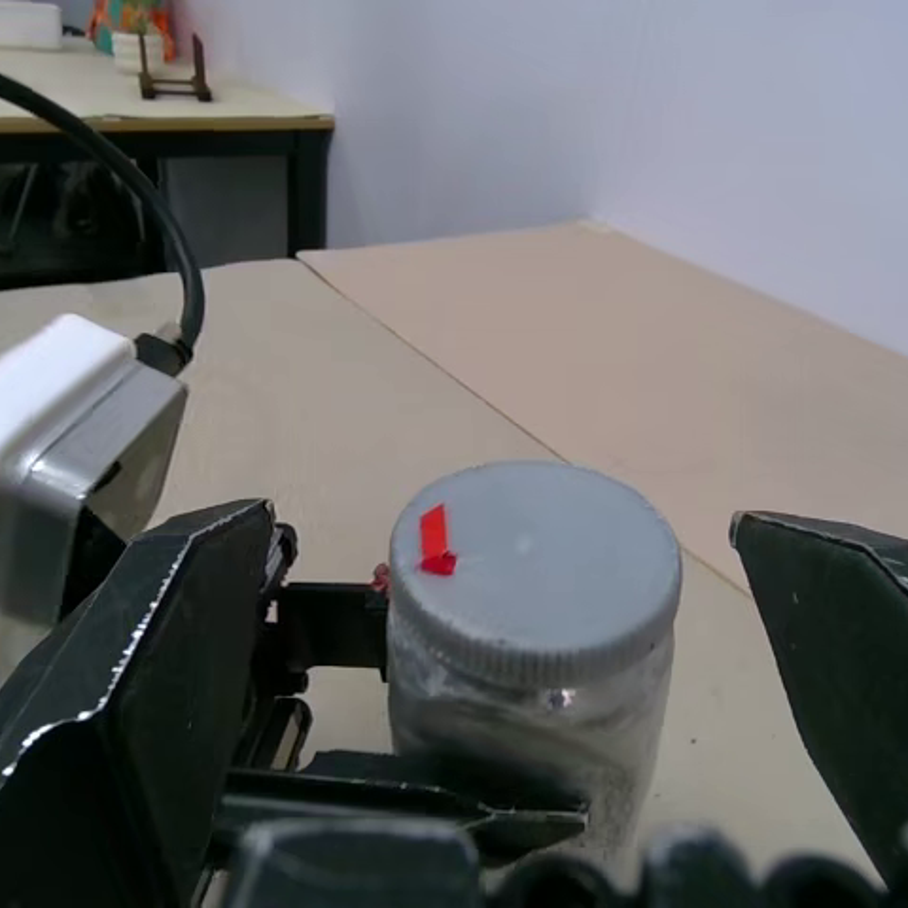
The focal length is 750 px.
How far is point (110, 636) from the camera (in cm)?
6.3
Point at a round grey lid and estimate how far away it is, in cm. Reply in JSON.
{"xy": [558, 594], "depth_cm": 11.5}
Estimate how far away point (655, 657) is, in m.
0.118
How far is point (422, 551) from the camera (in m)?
0.123
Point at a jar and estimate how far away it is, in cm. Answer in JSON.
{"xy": [534, 638], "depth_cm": 10.9}
